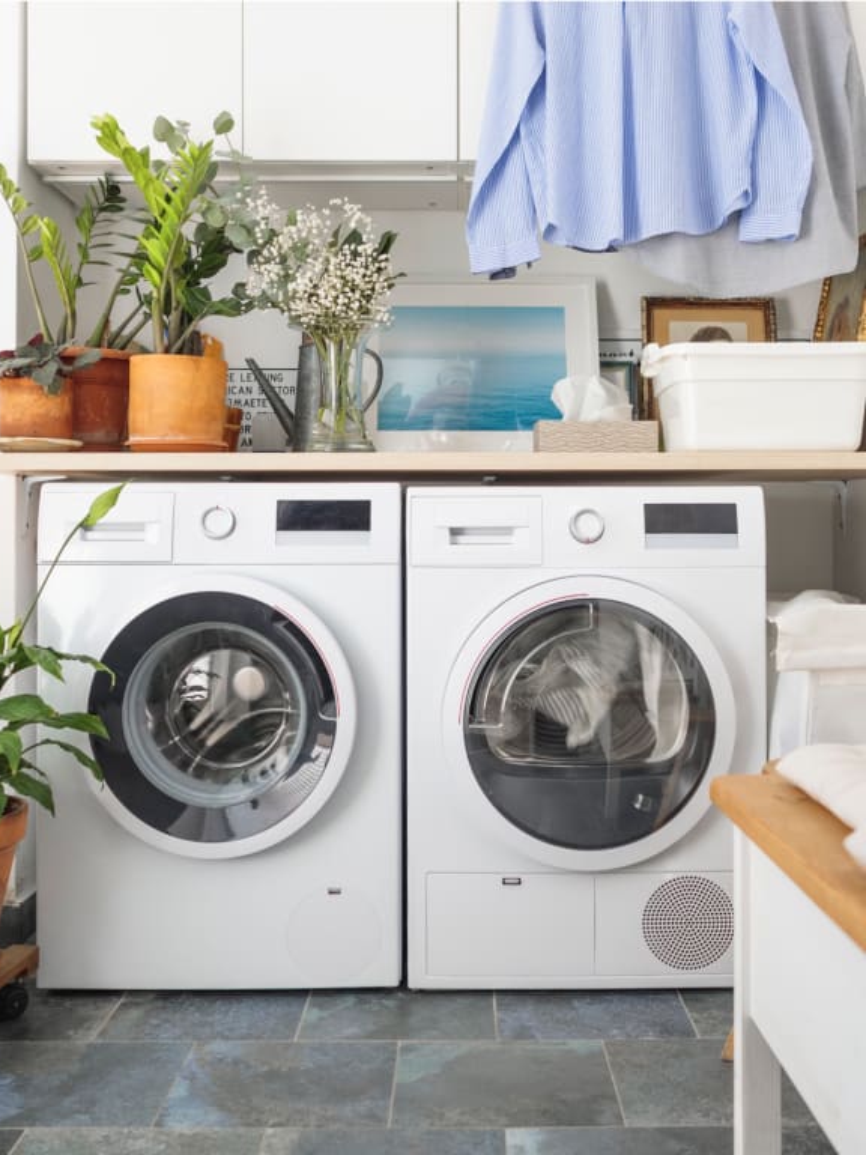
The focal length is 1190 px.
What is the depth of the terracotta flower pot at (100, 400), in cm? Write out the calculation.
Opposite edges: (101, 349), (101, 450)
Real size ≈ 19.8 cm
Size in pixels = 450 − 349 = 101 px
Distance from the camera = focal length × real size / size in pixels = 1190 × 19.8 / 101 = 233.3 cm
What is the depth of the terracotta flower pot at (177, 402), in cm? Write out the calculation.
Opposite edges: (127, 402), (226, 402)
Real size ≈ 18.6 cm
Size in pixels = 226 − 127 = 99 px
Distance from the camera = focal length × real size / size in pixels = 1190 × 18.6 / 99 = 223.6 cm
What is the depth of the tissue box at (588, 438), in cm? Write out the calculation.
Opposite edges: (532, 436), (659, 436)
Real size ≈ 23.6 cm
Size in pixels = 659 − 532 = 127 px
Distance from the camera = focal length × real size / size in pixels = 1190 × 23.6 / 127 = 221.1 cm
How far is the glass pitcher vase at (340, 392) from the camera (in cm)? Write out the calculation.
Opposite edges: (345, 336), (341, 452)
Real size ≈ 22.8 cm
Size in pixels = √((345 − 341)² + (452 − 336)²) = 116 px
Distance from the camera = focal length × real size / size in pixels = 1190 × 22.8 / 116 = 233.9 cm
